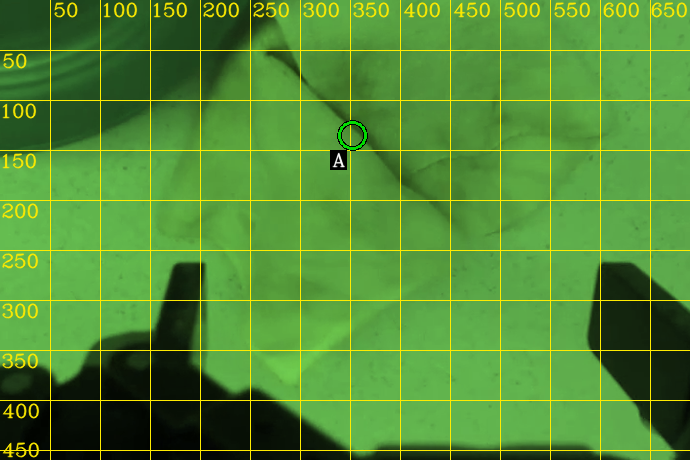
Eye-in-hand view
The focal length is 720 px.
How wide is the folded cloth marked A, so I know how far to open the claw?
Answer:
175 mm.
